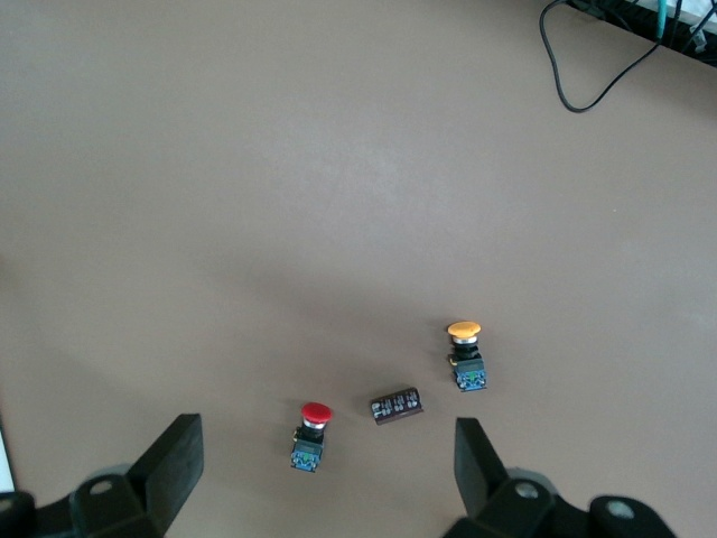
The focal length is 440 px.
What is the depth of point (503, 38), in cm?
51.3
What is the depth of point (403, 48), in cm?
51.6
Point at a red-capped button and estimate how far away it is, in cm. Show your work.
Pixel: (317, 414)
Edges: (303, 409), (330, 418)
Size in the image = √((330 - 303)² + (418 - 409)²) = 28 px
Actual size ≈ 3.7 cm
Depth = focal length · actual size / size in the image = 440 · 3.7 / 28 = 58.1 cm
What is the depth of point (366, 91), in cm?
52.1
